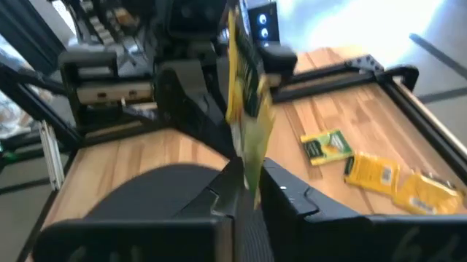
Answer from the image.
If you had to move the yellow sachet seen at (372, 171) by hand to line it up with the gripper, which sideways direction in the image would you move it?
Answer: Left.
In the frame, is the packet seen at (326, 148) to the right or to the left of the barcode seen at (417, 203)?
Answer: Left.
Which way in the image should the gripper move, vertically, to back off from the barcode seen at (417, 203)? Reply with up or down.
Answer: Up.
